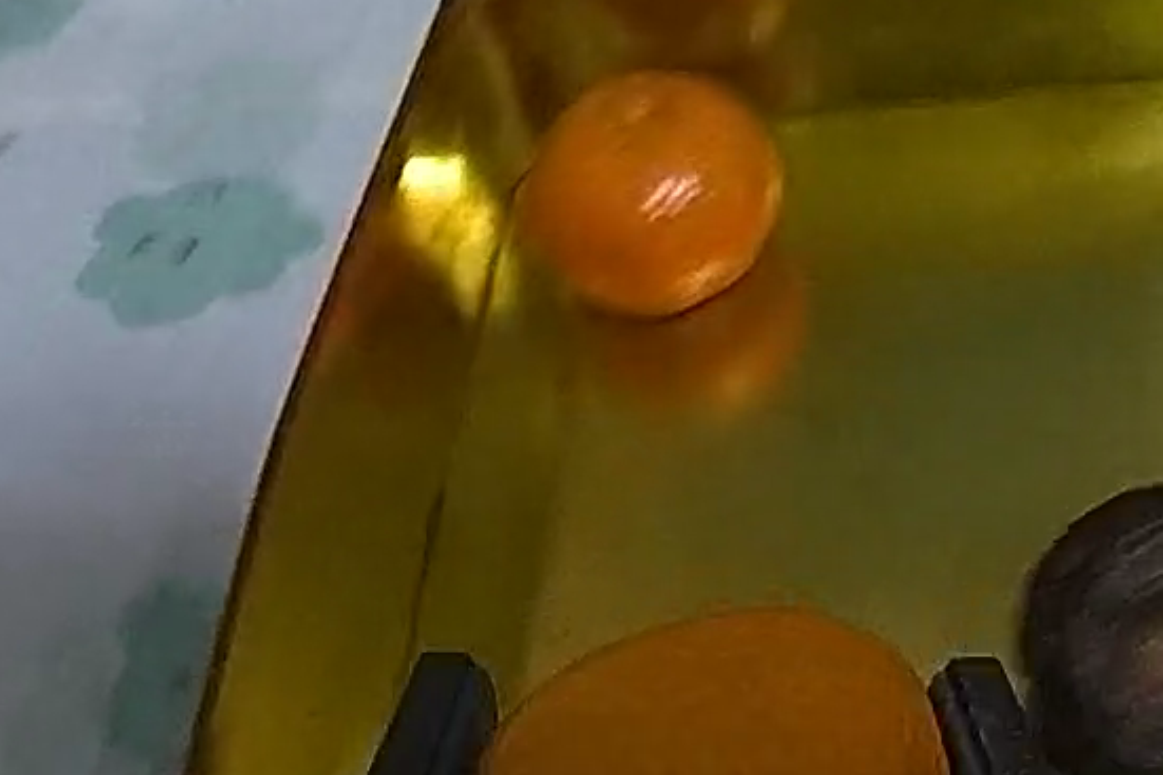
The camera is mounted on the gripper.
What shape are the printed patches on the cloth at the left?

They are shaped like simple flowers with wavy, rounded edges.

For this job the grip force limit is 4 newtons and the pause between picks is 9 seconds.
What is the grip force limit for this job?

The grip force limit is 4 newtons.

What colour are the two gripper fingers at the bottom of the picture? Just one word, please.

Black

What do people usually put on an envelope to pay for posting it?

A postage stamp

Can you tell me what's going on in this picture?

A shiny, fruit-like ball sits in a reflective tray beside a patterned cloth, with another rounded object between two gripper fingers and a dark, rounded thing at the right edge.

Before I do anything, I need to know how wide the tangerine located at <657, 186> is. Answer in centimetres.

roughly 4.4 cm

